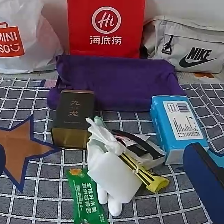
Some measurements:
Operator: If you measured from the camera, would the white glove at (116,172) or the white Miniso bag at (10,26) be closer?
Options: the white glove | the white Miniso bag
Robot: the white glove
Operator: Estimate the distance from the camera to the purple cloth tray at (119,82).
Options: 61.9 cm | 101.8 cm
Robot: 61.9 cm
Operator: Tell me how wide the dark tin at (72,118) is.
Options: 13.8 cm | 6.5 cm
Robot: 6.5 cm
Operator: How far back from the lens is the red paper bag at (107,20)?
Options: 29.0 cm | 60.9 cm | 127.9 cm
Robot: 60.9 cm
